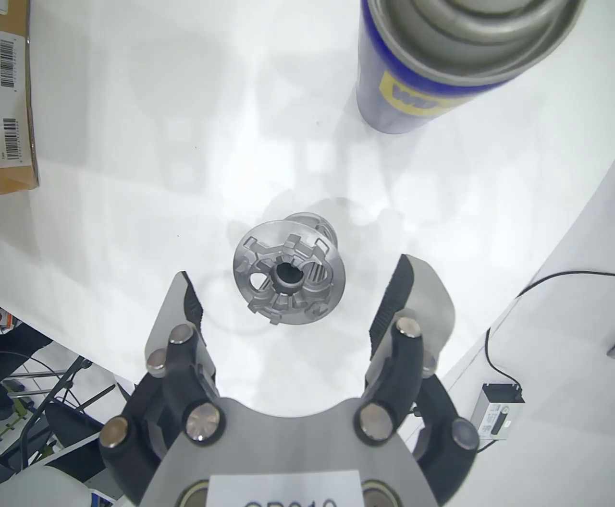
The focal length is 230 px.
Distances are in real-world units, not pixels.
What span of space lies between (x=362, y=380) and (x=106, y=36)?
318mm

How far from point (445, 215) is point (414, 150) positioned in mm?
43

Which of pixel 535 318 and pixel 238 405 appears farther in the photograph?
pixel 535 318

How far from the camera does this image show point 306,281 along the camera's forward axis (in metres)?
0.12

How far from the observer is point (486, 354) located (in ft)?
2.55

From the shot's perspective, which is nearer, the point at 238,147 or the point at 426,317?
the point at 426,317

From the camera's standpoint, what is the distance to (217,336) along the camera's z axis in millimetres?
214

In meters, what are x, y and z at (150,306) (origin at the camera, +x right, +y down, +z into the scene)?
(-0.146, 0.054, 0.221)

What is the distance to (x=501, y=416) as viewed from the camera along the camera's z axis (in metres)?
0.78

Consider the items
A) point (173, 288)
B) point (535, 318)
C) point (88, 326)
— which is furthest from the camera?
point (535, 318)

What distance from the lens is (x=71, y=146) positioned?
0.17 meters

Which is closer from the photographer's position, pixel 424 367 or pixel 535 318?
pixel 424 367

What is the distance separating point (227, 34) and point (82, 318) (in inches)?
12.42

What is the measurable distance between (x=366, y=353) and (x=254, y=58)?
0.707ft

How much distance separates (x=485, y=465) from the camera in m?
1.05

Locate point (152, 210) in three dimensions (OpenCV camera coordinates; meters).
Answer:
(-0.117, -0.032, 0.179)

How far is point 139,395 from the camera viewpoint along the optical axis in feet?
0.24

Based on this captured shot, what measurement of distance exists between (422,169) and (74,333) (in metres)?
0.40

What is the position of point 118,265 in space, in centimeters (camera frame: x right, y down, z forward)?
(-16.8, 1.4, 20.9)

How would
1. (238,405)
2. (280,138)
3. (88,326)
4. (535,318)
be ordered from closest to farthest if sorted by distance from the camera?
(238,405) < (280,138) < (88,326) < (535,318)

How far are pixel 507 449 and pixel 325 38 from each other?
1663mm

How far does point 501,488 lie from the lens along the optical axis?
1121mm

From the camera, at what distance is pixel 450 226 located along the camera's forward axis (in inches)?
5.42
